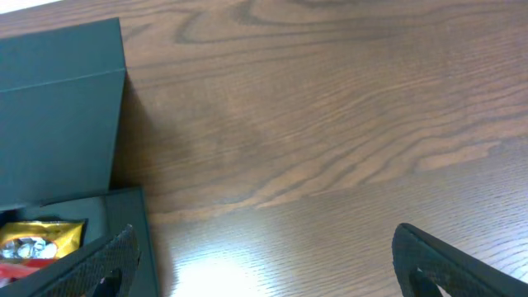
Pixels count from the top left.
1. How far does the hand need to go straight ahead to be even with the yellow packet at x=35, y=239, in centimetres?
~19 cm
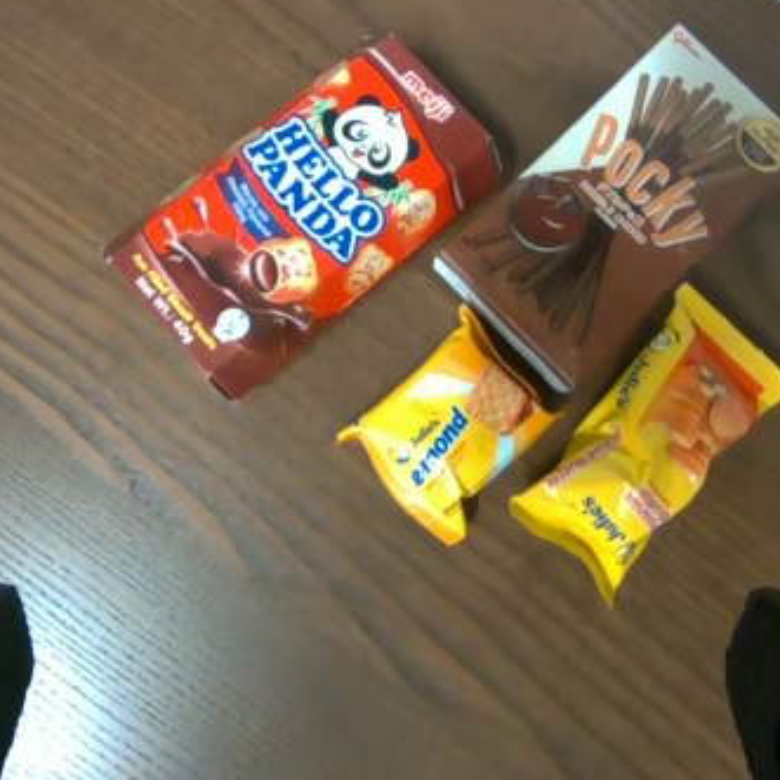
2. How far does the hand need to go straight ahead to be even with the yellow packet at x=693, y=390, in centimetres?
~19 cm
